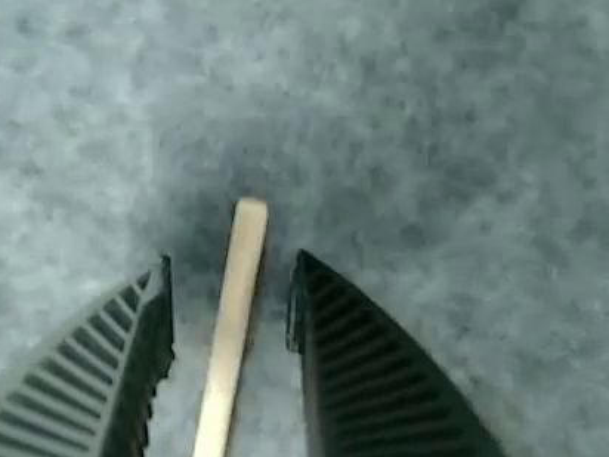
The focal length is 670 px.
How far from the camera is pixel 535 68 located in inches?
4.68

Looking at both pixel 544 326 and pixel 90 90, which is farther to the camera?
pixel 544 326

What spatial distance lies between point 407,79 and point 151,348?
0.207 feet

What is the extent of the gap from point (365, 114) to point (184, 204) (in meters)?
0.04

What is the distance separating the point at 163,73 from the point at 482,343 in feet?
0.26

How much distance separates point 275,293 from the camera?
0.412 feet

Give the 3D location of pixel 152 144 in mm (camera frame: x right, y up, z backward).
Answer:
(-27, 15, -115)

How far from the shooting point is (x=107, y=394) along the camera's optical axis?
0.304 ft

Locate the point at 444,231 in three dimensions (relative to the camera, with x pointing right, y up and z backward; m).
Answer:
(0.025, 0.000, -0.125)

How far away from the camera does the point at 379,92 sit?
0.12 m

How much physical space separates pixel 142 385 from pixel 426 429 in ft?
0.14

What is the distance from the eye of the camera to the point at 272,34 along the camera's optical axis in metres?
0.11

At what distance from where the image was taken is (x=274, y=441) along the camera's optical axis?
0.439 ft

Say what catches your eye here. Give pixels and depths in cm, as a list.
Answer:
- chopstick (231, 336): 12.6 cm

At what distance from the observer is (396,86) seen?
117 mm

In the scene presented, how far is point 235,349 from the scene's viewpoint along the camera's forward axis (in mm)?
127
